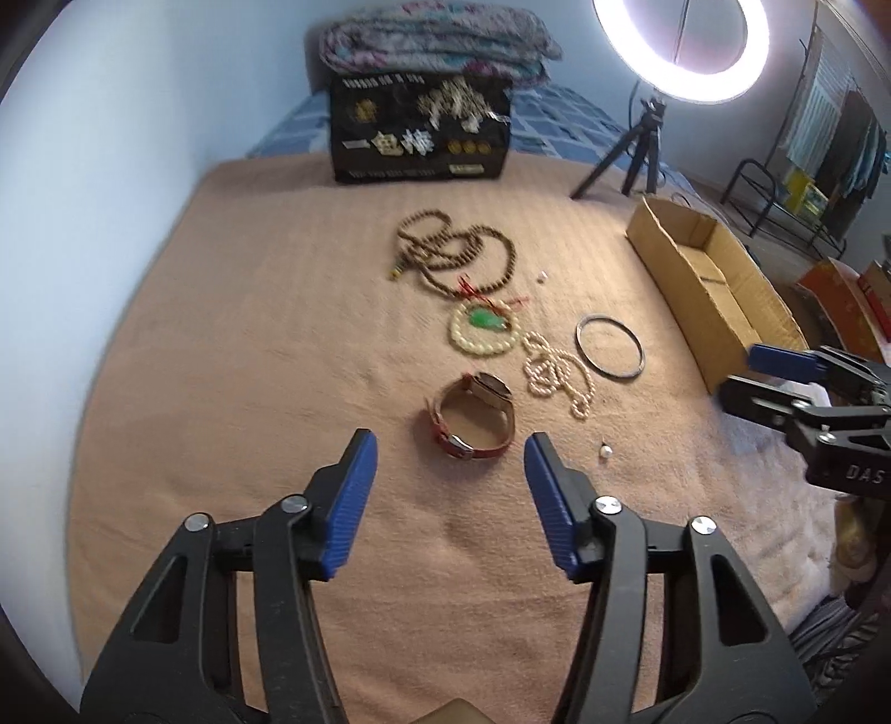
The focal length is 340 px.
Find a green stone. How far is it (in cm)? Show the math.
Position in the image: (484, 318)
Opposite edges: (469, 318), (503, 318)
Size in the image = 503 - 469 = 34 px
Physical size ≈ 3.0 cm
Depth = focal length * physical size / size in the image = 340 * 3.0 / 34 = 30.0 cm
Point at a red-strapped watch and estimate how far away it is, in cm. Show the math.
Position in the image: (480, 385)
Opposite edges: (466, 373), (476, 458)
Size in the image = sqrt((476 - 466)^2 + (458 - 373)^2) = 86 px
Physical size ≈ 5.7 cm
Depth = focal length * physical size / size in the image = 340 * 5.7 / 86 = 22.5 cm
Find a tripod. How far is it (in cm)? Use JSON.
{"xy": [647, 131], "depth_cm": 32.5}
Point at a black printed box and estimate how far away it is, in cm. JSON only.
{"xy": [397, 126], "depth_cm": 35.3}
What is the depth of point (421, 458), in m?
0.216
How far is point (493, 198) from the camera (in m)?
0.404
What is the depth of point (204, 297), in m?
0.275
